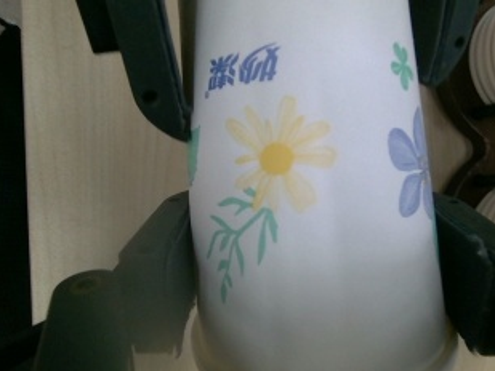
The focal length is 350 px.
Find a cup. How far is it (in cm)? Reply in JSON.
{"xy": [319, 304], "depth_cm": 5.6}
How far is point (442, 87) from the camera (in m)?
0.19
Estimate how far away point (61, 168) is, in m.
0.17
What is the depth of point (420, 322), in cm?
6.1
